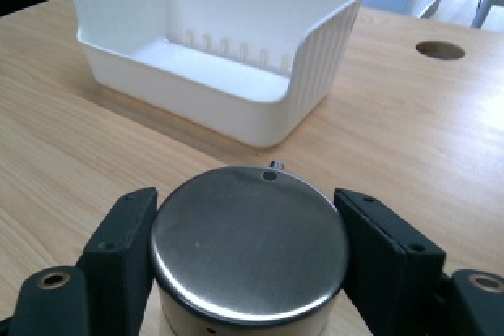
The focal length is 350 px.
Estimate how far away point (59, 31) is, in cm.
46.9
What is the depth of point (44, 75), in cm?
38.4
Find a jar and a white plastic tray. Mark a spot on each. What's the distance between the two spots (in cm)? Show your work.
Jar: pixel (248, 244), depth ≈ 7.5 cm
White plastic tray: pixel (229, 60), depth ≈ 38.3 cm
Gap across the image ≈ 15.8 cm
Depth gap = 38.3 − 7.5 = 30.8 cm
Total distance = √(gap across the image² + depth gap²) = √(15.8² + 30.8²) = 34.6 cm
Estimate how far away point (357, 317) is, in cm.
18.6
